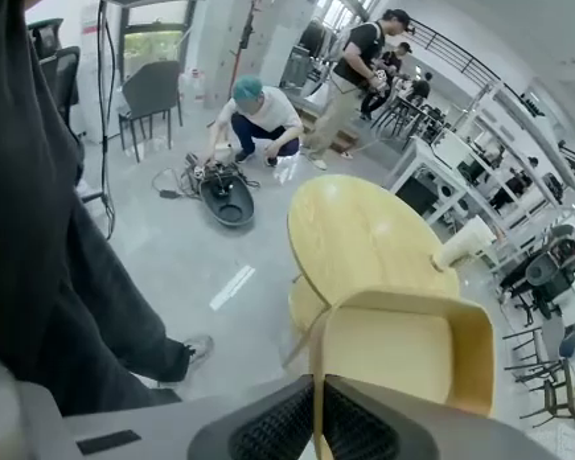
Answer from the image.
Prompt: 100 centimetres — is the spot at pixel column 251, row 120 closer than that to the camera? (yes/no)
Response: No

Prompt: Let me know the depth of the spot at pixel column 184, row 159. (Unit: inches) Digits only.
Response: 69.9

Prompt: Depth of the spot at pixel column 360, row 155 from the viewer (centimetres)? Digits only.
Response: 303.5

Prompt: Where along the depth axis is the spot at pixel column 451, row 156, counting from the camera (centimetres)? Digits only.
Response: 150.8

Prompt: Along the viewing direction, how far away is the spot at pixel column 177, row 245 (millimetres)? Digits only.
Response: 1188

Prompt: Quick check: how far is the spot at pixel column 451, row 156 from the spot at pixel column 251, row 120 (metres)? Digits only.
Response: 1.778

